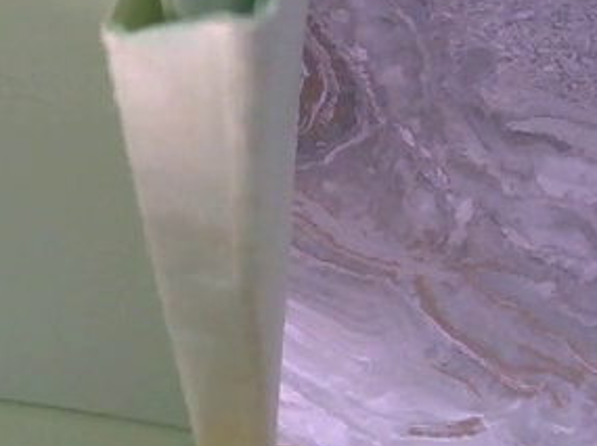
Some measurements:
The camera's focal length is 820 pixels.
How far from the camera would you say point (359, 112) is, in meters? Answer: 0.286 m
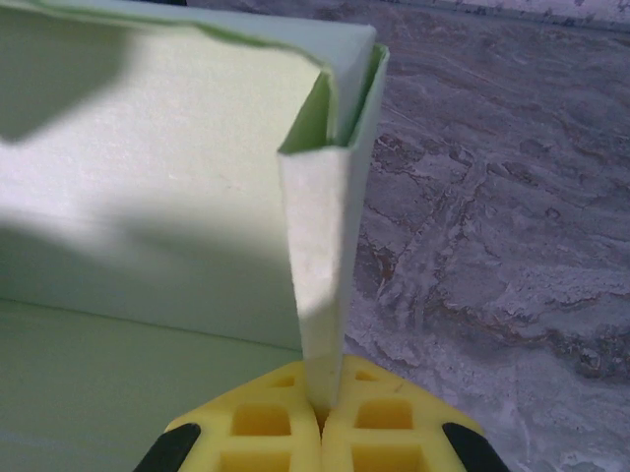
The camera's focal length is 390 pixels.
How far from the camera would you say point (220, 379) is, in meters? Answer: 0.126 m
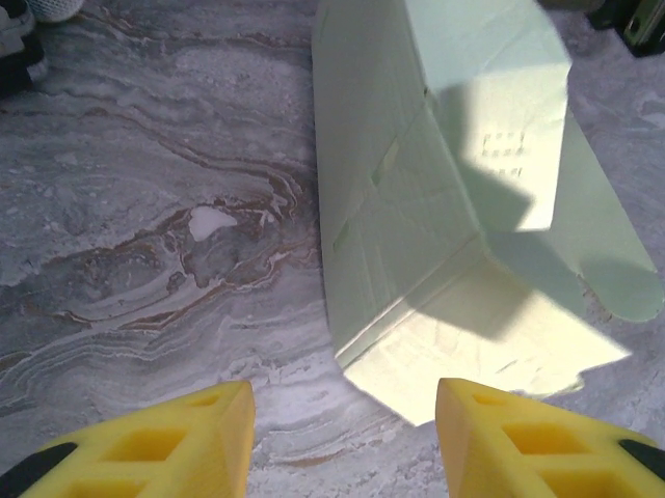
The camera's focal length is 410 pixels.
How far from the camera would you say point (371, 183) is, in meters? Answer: 0.139 m
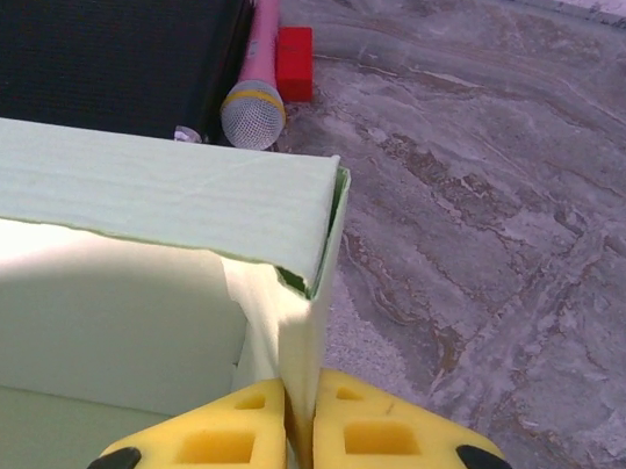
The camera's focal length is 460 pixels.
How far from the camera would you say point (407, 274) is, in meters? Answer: 0.343 m
